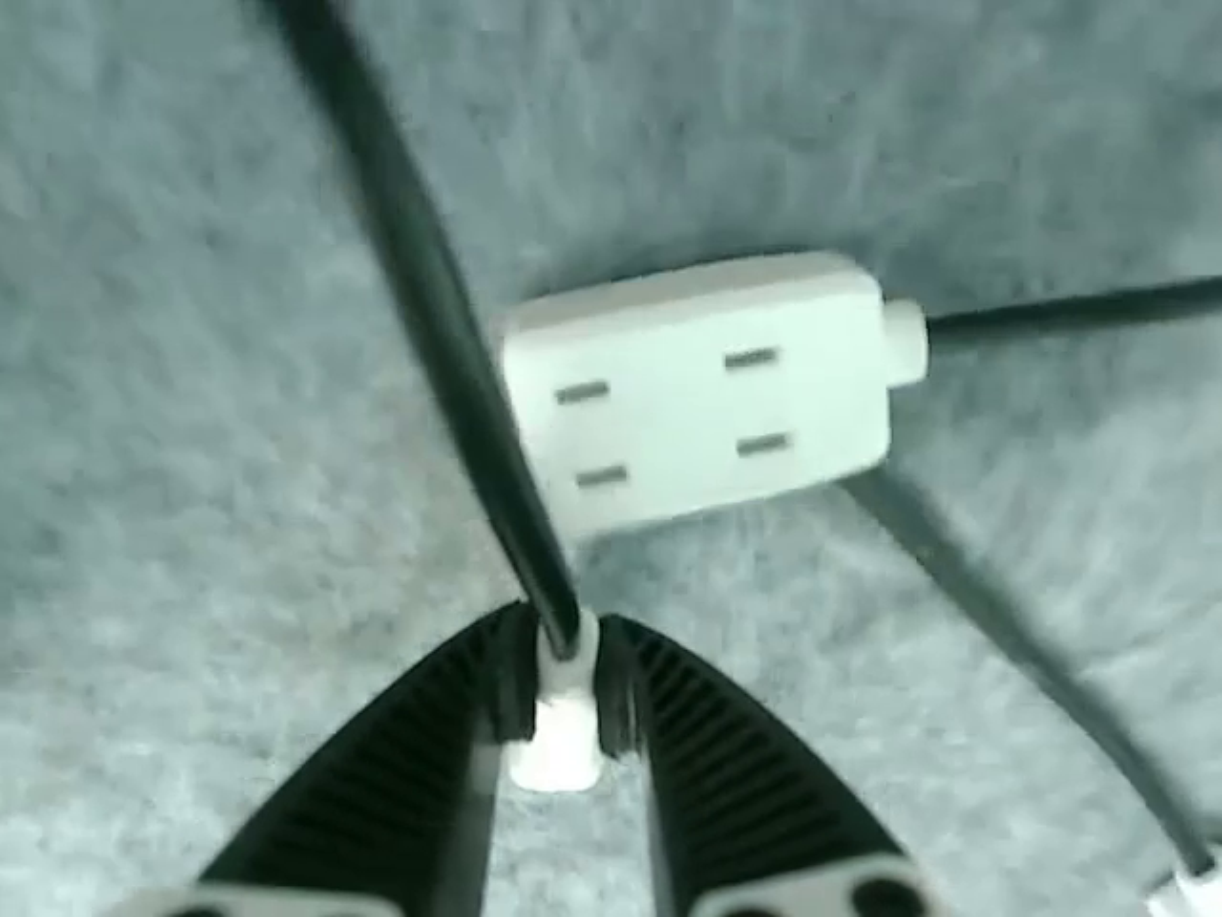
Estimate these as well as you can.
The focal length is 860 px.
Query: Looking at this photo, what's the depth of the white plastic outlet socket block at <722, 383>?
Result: Its depth is about 11.0 cm.
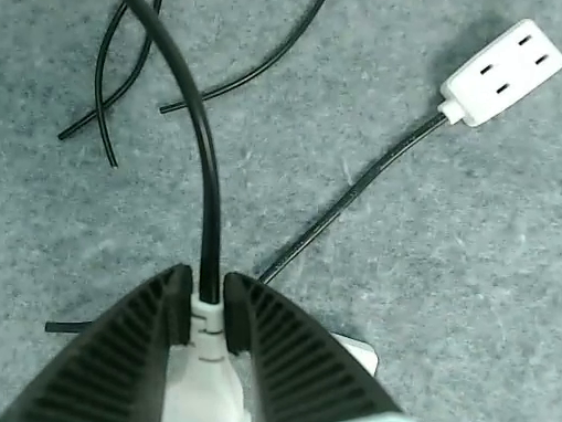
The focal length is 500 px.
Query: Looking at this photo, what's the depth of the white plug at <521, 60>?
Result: Its depth is about 23.5 cm.
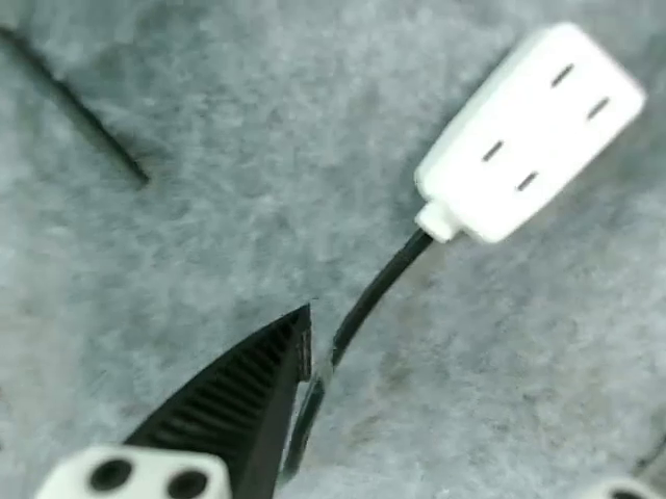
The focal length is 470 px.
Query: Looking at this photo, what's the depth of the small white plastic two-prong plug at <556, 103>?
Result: Its depth is about 10.9 cm.
